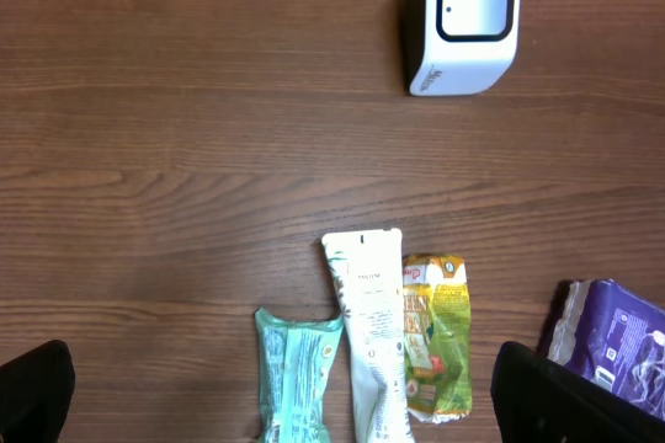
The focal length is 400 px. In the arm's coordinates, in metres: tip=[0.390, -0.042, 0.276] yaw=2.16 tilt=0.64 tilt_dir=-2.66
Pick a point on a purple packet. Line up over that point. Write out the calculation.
Purple packet: pixel (610, 339)
Where the gripper would land: (249, 312)
Gap right in the picture ≈ 0.303 m
Gap up in the picture ≈ -0.017 m
Picture right, in the arm's axes = (cos(yaw), sin(yaw)) = (cos(2.16), sin(2.16)) = (-0.556, 0.831)
Picture up, in the arm's axes = (-sin(yaw), cos(yaw)) = (-0.831, -0.556)
Move = gap right * picture right + gap up * picture up = 0.303 * (-0.556, 0.831) + (-0.017) * (-0.831, -0.556) = (-0.154, 0.261) m
Target = tip + move = (0.390, -0.042) + (-0.154, 0.261) = (0.236, 0.219) m
Length of the move = sqrt((-0.154)^2 + 0.261^2) = 0.303 m
Already lined up (within 0.02 m)? 0.303 >= 0.02, so no
